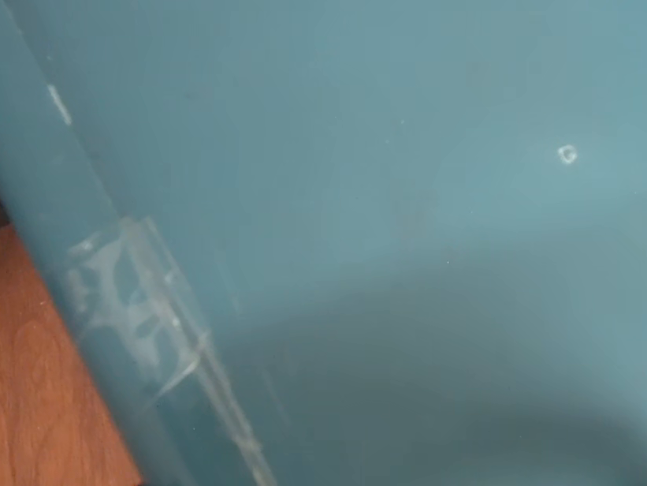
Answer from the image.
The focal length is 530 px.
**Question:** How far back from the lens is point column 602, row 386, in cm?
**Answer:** Approx. 9.8 centimeters.

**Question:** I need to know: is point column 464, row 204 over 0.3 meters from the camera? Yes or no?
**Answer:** No.

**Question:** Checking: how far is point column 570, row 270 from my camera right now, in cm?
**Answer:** Approx. 10.4 centimeters.

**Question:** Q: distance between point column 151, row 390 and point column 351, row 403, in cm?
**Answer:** Approx. 3.1 centimeters.

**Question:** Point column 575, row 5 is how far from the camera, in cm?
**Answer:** Approx. 11.9 centimeters.

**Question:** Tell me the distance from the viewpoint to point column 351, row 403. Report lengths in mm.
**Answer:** Approx. 94 millimeters.

